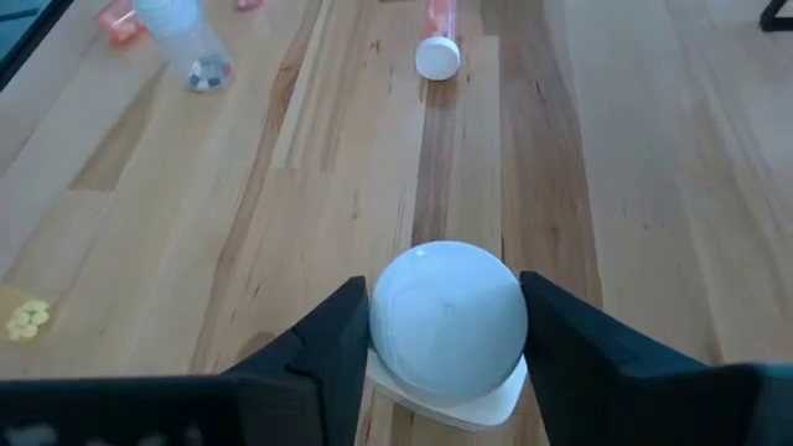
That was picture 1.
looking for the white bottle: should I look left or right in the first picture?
Left.

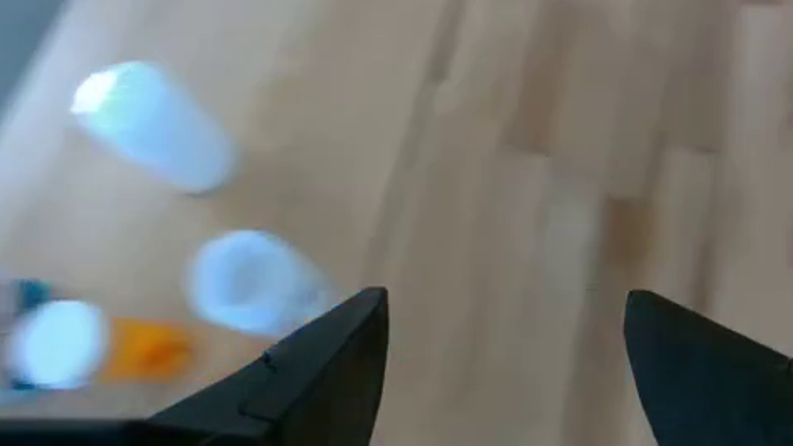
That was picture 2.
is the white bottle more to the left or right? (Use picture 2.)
Left.

